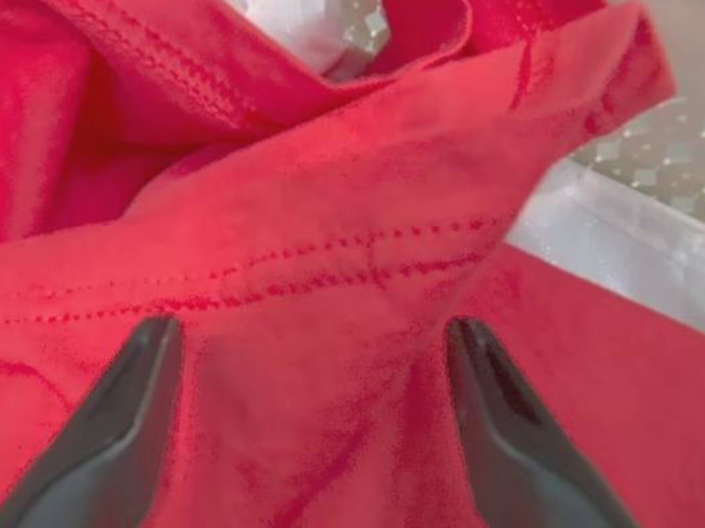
**Compute the depth of the white sheet at (701, 268) in camera coordinates. (Unit: millimeters)**
The white sheet at (701, 268) has a depth from the camera of 180 millimetres.

**Measure the straight-line distance from point (196, 111) to the white sheet at (701, 268). (Unit: millimeters)**
The 3D distance between point (196, 111) and the white sheet at (701, 268) comes to 136 millimetres.

**Assess if point (267, 50) is at a larger distance from the camera than point (244, 7). Answer yes or no.**
No.

**Kindly provide the distance between point (88, 85) and point (244, 7). (Unit: millimeters)**
The Euclidean distance from point (88, 85) to point (244, 7) measures 56 millimetres.

**Please give distance of point (49, 12) from point (267, 50). (Unit: millimeters)**
A string stretched from point (49, 12) to point (267, 50) would measure 41 millimetres.

**Taking 70 millimetres as the threshold, is point (449, 3) beyond it from the camera? Answer yes or no.**
Yes.

**Checking: how far is point (49, 12) from my camera right now (millimeters)?**
In camera coordinates, point (49, 12) has a depth of 119 millimetres.

